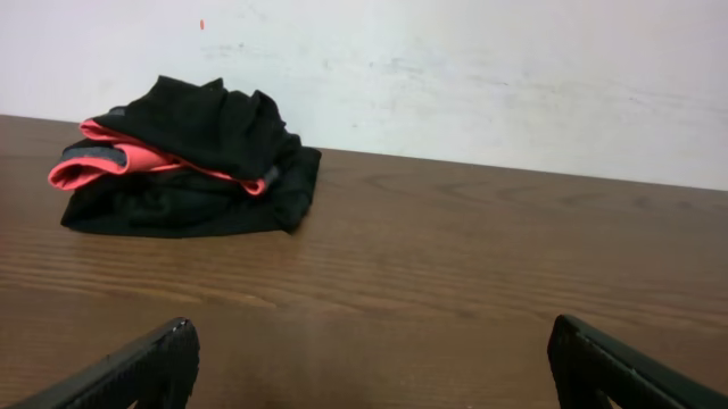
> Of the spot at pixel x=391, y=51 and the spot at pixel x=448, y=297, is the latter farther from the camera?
Nope
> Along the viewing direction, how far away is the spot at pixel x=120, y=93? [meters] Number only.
0.559
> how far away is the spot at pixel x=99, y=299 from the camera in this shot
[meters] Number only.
0.299
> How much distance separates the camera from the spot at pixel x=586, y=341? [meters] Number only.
0.080
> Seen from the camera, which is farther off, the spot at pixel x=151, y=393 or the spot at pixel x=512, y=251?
spot at pixel x=512, y=251
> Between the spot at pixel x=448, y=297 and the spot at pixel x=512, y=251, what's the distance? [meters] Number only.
0.126
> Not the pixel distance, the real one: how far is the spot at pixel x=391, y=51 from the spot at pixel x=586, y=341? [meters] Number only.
0.531
